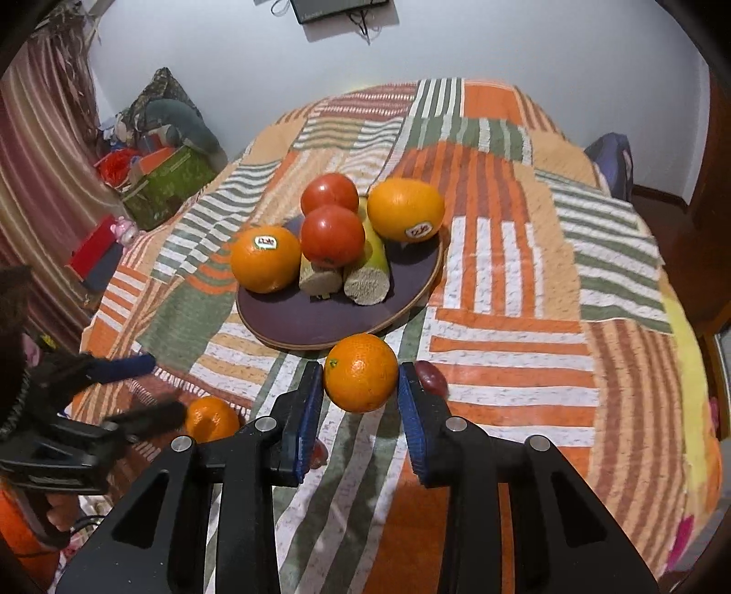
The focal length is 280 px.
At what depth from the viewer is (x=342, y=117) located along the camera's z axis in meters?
0.46

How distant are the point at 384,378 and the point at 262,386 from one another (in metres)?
0.12

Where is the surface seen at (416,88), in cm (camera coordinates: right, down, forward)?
(13.0, -47.1, 48.1)

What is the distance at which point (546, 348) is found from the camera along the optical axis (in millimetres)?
155

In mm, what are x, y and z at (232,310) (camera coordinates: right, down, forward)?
(-122, 7, 257)

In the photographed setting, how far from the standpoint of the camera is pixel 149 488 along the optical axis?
4.4 cm

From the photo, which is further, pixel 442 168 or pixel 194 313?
pixel 442 168

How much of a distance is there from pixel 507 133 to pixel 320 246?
0.37m

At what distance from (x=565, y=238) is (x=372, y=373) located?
231mm

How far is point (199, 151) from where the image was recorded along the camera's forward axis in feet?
4.15

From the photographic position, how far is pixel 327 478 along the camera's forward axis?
13.7cm

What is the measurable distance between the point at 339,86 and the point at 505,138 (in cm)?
107.6

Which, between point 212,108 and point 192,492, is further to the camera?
point 212,108

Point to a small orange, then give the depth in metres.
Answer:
(361,373), 0.106 metres

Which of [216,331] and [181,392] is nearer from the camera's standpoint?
[181,392]

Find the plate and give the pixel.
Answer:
(293,320)

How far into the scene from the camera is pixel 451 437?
71 millimetres

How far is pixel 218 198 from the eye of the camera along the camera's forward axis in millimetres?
419

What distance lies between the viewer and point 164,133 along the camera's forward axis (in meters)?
1.07
